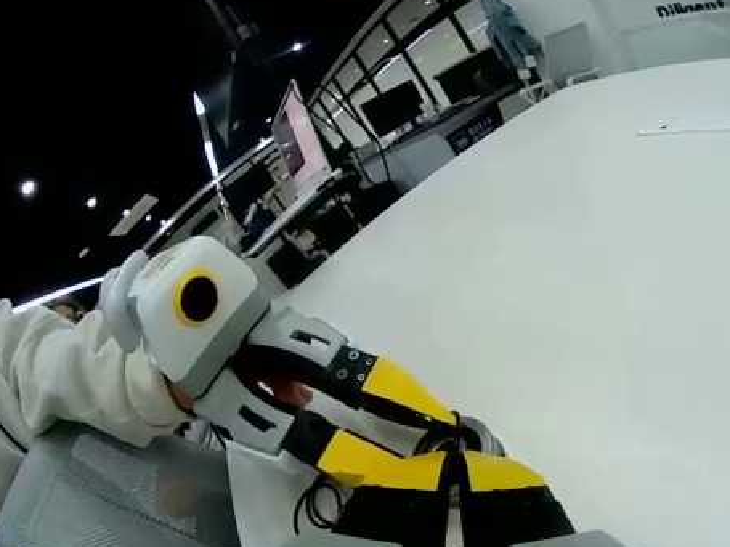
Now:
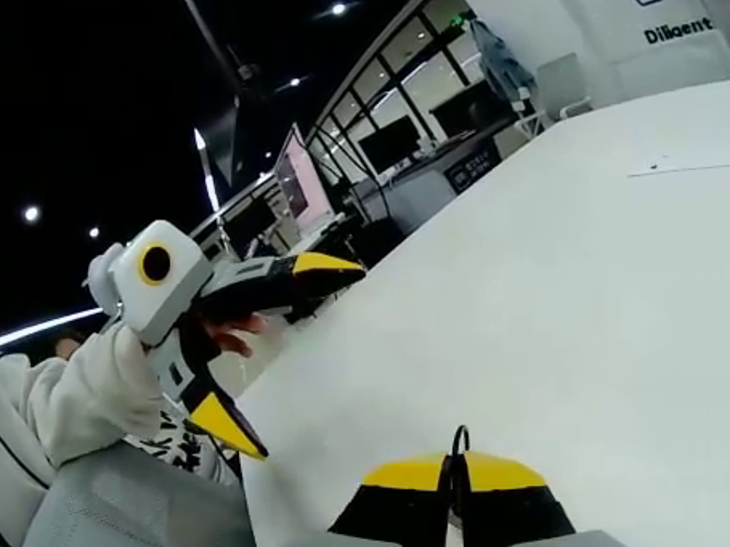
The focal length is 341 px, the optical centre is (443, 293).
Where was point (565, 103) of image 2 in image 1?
[572, 73]
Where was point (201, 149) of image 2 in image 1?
[200, 115]
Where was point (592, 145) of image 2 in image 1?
[599, 107]
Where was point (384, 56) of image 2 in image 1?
[389, 22]
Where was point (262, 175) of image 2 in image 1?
[262, 141]
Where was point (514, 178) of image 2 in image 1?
[516, 139]
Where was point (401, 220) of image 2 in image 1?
[401, 183]
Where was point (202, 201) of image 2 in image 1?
[202, 167]
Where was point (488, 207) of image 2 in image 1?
[489, 164]
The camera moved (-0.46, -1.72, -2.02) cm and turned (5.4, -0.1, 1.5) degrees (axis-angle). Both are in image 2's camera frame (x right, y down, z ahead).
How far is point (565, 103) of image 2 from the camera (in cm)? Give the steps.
Match in image 1: (572, 73)
Lens distortion: too large to triangulate
Depth ≈ 191.9 cm
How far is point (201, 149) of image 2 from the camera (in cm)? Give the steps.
Match in image 1: (200, 115)
Lens distortion: too large to triangulate
Depth ≈ 313.1 cm
